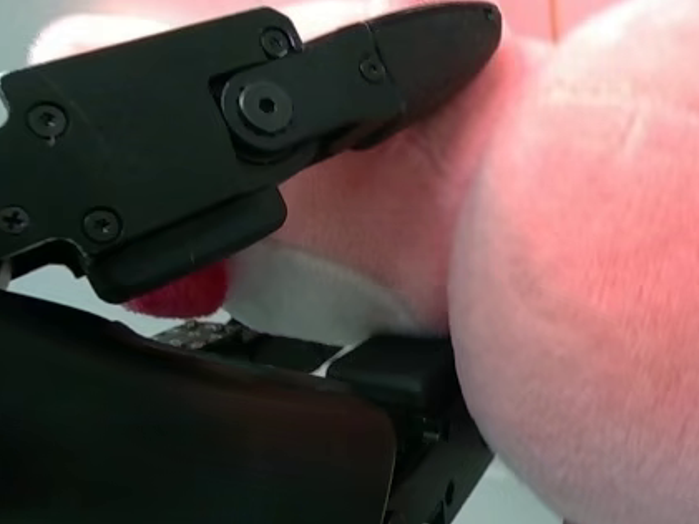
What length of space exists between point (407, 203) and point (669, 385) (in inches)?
1.98

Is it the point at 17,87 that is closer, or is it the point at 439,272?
the point at 17,87

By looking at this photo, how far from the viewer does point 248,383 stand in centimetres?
7.4

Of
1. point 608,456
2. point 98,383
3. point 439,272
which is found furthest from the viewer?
point 439,272

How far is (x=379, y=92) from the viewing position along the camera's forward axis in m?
0.091

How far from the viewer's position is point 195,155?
0.080 m

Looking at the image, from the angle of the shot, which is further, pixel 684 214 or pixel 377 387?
pixel 377 387

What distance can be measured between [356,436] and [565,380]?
0.029 meters

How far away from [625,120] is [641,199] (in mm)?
11

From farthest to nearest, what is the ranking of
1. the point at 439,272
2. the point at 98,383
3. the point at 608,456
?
the point at 439,272 → the point at 608,456 → the point at 98,383

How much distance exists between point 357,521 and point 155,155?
0.161 feet

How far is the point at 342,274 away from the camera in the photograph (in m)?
0.117

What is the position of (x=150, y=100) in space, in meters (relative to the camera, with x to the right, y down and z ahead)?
(-0.023, -0.018, 0.077)

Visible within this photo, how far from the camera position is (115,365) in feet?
0.214

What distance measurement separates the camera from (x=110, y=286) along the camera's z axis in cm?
7.8

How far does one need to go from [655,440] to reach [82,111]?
7.9 centimetres

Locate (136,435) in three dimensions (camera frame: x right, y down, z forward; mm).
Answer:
(-20, 17, 65)

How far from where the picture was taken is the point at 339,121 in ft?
0.289

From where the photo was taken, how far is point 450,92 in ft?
0.331

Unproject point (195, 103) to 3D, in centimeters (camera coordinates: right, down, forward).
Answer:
(-1.8, -1.9, 8.0)

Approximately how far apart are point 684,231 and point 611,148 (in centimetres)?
1.5

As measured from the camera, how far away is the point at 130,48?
0.076 metres

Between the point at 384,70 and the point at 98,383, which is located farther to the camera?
the point at 384,70
